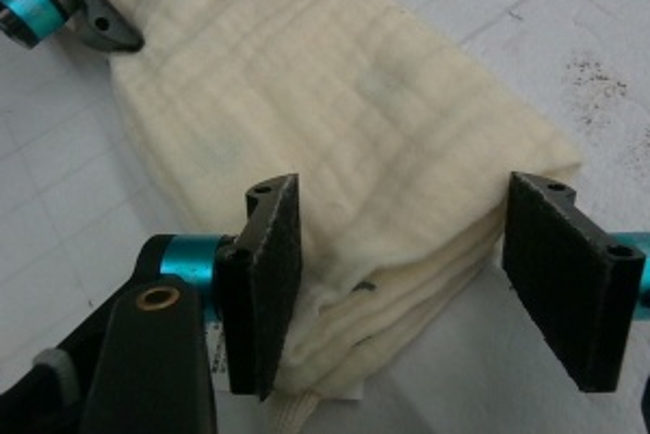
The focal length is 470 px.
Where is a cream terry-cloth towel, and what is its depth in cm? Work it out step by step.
Pixel: (289, 77)
Endpoints: (170, 193), (459, 50)
Span in the image = √((459 - 170)² + (193 - 50)²) = 322 px
True span ≈ 7.9 cm
Depth = focal length · true span / span in the image = 470 · 7.9 / 322 = 11.5 cm
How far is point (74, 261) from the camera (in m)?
0.12
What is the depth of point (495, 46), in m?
0.14
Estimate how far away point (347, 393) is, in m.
0.09
